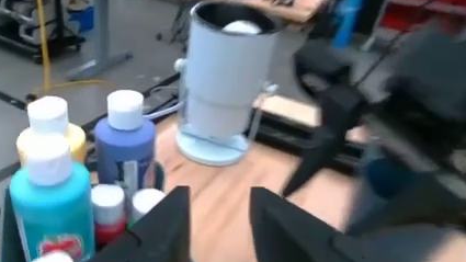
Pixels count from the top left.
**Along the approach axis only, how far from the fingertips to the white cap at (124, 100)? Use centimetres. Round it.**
18

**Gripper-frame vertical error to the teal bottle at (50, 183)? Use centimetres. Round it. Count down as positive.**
4

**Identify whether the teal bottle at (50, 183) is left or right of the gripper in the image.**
left

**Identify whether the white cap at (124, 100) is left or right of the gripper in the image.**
left

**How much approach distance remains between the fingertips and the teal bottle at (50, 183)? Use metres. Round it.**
0.10

